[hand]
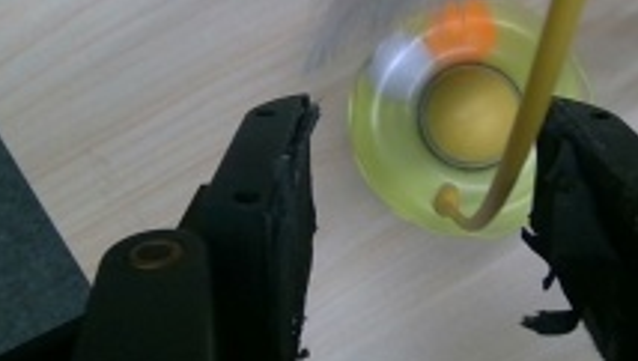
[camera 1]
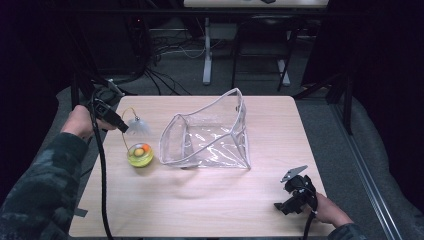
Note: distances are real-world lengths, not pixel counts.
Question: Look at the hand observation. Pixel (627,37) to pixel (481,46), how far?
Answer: ~9.0 cm.

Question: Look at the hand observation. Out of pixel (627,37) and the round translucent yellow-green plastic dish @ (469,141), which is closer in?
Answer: The round translucent yellow-green plastic dish @ (469,141).

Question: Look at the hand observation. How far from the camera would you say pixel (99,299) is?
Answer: ~6.8 cm.

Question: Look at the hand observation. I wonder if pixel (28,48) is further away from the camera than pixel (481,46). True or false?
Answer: True.

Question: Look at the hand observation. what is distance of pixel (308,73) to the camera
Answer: ~27.8 cm.

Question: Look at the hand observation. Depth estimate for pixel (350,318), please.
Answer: ~29.3 cm.

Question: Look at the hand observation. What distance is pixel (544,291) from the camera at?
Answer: ~28.4 cm.

